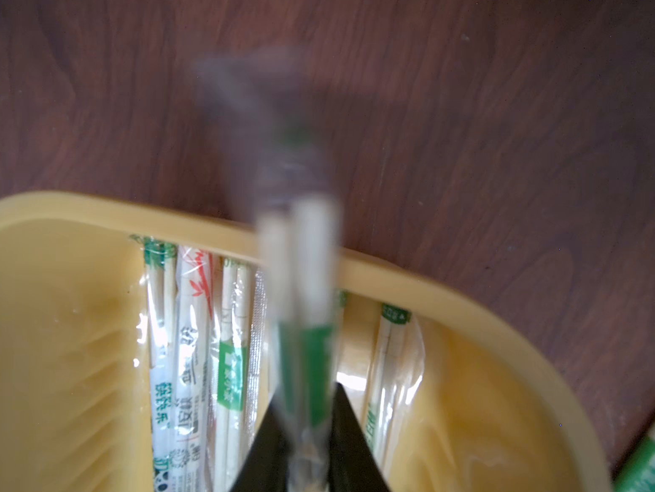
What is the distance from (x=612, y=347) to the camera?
11.2 cm

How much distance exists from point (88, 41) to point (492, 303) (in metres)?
0.185

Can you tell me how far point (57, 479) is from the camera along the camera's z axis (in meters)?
0.107

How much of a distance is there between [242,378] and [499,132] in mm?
129

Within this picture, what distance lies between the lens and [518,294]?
11.1 cm

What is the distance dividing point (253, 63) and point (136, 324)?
111 mm

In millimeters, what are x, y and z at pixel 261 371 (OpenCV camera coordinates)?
(-27, 47, 115)

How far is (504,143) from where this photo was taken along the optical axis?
0.102 m

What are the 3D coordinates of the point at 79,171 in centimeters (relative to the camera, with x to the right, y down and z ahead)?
(-10.7, -3.0, 11.6)

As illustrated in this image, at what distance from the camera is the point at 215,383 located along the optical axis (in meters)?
0.113

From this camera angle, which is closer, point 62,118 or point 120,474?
point 62,118

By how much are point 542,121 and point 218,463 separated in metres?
0.175

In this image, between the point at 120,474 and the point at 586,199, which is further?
the point at 120,474

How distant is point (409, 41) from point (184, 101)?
0.280 ft

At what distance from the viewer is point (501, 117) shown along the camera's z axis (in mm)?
100

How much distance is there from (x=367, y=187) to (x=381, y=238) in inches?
0.75

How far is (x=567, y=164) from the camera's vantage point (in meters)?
0.102

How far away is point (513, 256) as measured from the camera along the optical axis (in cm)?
10.9

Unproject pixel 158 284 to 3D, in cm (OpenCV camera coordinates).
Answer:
(-6.5, 1.4, 10.7)

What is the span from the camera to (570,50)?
95 millimetres
